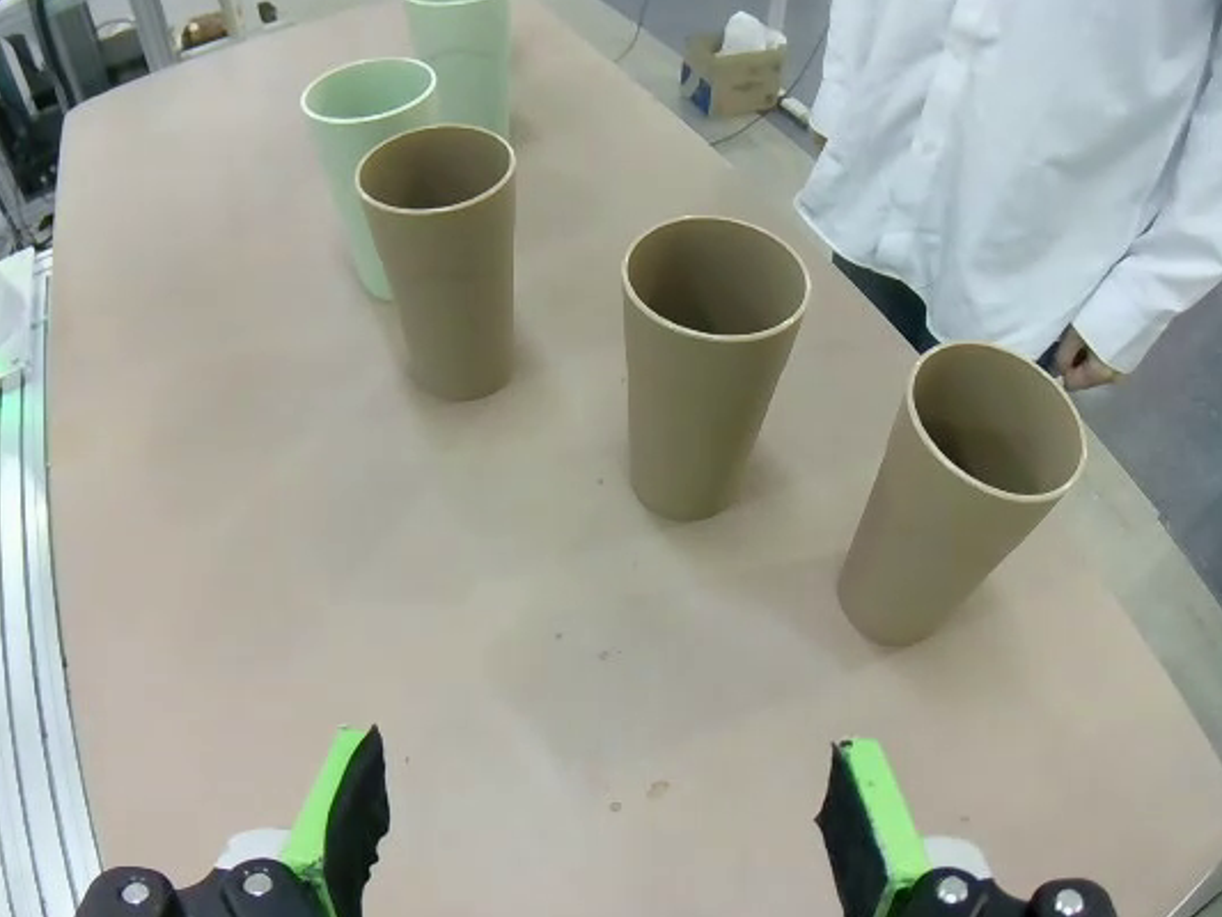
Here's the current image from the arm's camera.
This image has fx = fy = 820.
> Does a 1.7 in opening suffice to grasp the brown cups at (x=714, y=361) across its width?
no
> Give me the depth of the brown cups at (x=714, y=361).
35.0 cm
